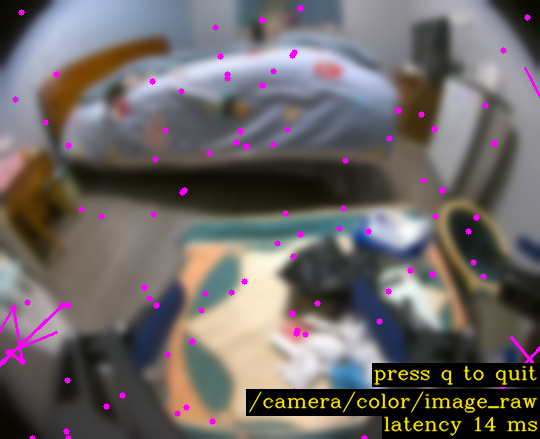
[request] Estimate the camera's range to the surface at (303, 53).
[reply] Around 47.2 cm
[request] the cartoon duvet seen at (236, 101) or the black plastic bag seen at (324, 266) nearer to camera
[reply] The black plastic bag
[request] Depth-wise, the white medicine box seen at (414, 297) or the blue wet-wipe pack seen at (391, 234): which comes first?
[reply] The white medicine box
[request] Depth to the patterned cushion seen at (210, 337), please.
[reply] Around 27.2 cm
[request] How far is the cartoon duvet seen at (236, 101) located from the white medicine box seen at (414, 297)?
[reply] Around 62.8 cm
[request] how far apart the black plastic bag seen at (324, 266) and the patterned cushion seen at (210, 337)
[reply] Around 20.4 cm
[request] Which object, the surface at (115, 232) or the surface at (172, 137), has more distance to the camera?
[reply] The surface at (115, 232)
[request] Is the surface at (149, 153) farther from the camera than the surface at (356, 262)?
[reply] Yep
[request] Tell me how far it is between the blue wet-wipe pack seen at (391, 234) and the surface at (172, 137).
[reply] Around 73.3 cm
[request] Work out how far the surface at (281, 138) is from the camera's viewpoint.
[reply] Around 52.5 cm
